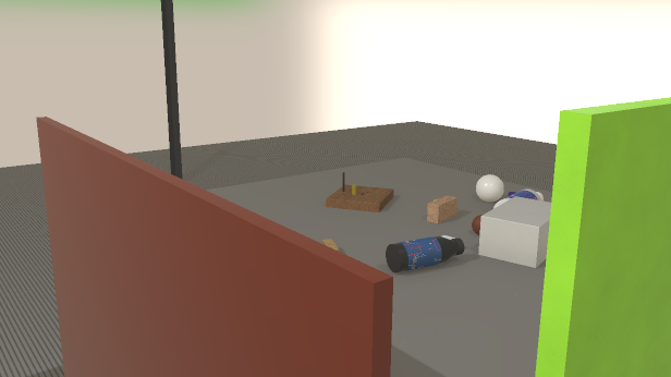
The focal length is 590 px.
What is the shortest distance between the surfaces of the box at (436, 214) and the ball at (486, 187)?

120 mm.

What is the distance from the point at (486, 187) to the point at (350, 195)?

324 mm.

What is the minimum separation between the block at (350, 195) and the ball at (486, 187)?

199 mm.

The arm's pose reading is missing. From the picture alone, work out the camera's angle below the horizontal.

15 degrees.

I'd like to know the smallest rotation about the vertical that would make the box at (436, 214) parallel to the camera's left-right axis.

51 degrees.

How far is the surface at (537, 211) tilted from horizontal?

0 degrees.

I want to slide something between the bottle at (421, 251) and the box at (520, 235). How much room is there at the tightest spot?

46 mm.

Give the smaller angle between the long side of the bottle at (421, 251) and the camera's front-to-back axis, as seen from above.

64 degrees.

